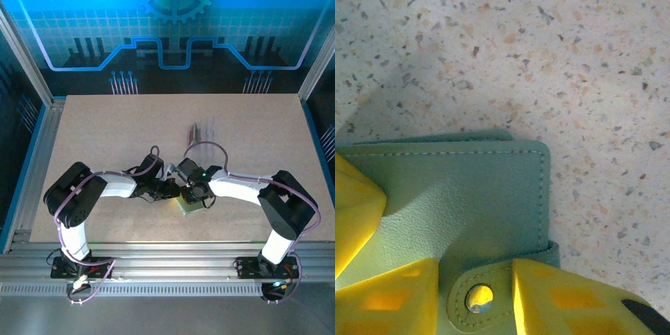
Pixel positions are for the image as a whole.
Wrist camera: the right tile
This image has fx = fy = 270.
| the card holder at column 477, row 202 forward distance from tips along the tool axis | 0.9 cm. |
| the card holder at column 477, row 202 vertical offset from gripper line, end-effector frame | Up 2.2 cm. |
